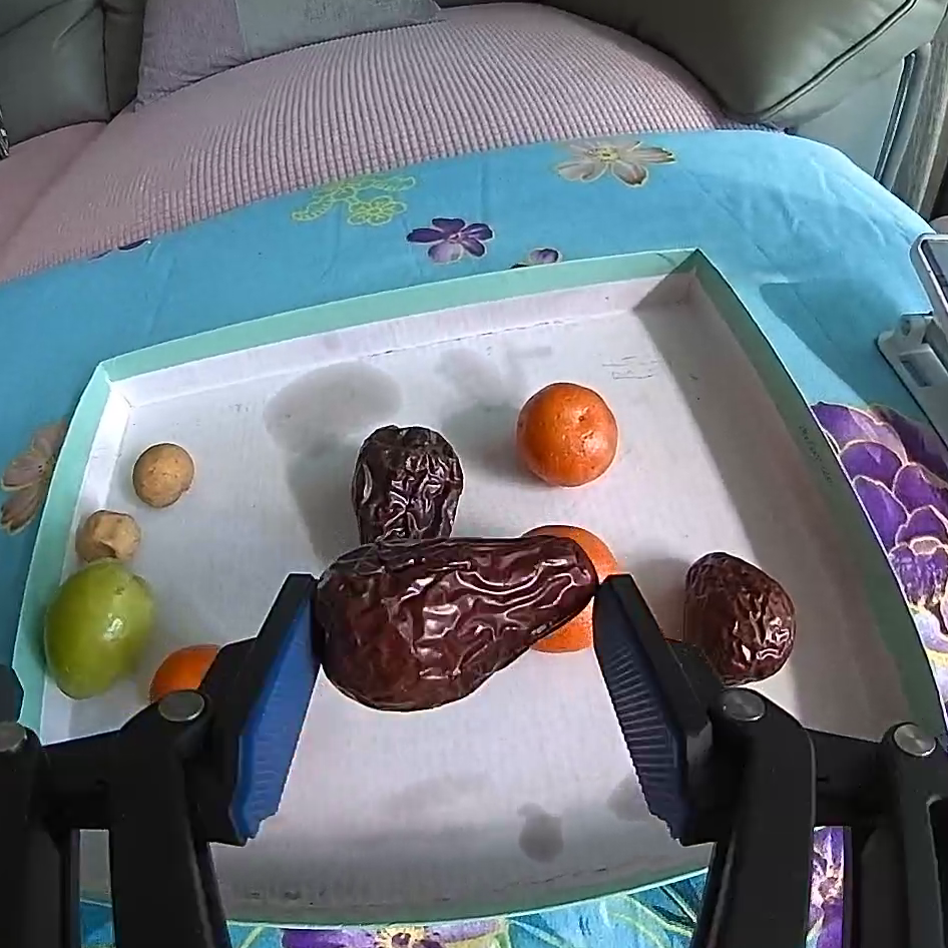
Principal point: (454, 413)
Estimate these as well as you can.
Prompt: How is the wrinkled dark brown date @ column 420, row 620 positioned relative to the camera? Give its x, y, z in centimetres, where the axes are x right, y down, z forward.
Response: (-0.6, 3.3, 10.3)

